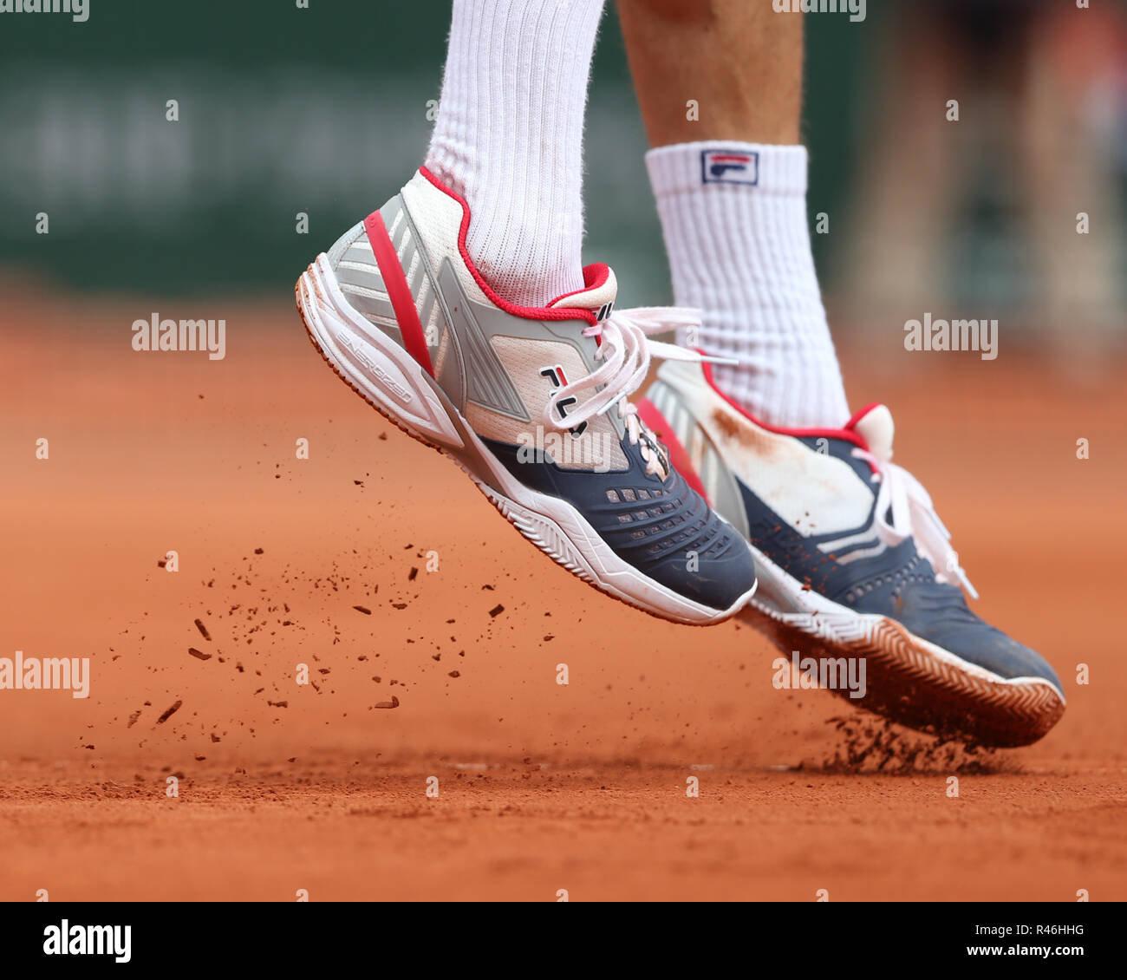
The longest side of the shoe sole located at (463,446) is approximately 26.4 cm.
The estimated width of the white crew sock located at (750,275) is 8.4 cm.
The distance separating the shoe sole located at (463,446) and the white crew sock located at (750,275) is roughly 26.2 cm.
